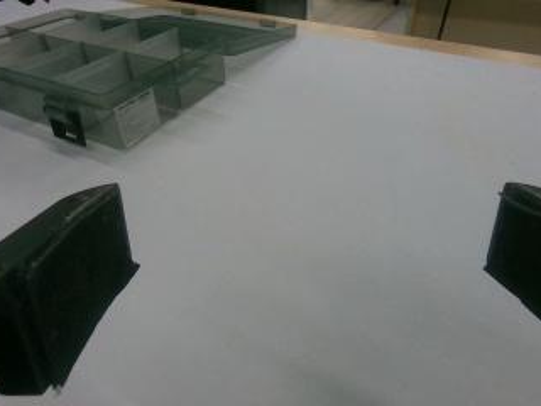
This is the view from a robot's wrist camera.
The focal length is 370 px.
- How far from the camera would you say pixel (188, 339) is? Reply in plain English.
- Depth: 15.1 cm.
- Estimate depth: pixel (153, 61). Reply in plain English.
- 27.1 cm, roughly.
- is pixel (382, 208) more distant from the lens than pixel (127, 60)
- Nope.
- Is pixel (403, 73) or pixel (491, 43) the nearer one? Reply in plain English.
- Pixel (403, 73) is in front.
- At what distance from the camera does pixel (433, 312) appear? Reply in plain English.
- The camera is 15.4 cm from pixel (433, 312).
